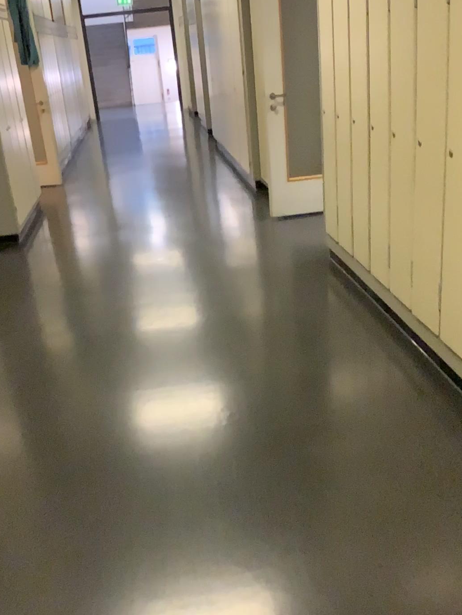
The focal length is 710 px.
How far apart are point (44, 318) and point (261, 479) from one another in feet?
7.24

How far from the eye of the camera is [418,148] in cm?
304

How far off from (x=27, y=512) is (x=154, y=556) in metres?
0.55

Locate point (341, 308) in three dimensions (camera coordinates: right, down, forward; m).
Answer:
(0.62, 0.01, 4.01)

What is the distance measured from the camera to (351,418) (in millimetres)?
2859

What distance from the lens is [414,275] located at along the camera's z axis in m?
3.28

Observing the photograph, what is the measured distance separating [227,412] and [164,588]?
41.4 inches

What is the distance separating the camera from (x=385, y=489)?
94.7 inches

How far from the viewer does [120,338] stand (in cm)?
386

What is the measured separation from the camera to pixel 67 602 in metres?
2.01

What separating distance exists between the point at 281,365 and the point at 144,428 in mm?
784

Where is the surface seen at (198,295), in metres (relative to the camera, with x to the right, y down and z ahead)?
(-0.20, -0.07, 4.40)

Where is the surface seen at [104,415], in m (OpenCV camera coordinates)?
(-0.55, 0.47, 3.06)

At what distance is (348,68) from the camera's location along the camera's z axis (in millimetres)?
3969

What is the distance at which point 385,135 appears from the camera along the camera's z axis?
136 inches

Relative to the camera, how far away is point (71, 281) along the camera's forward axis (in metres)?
4.90

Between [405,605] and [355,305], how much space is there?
231 cm
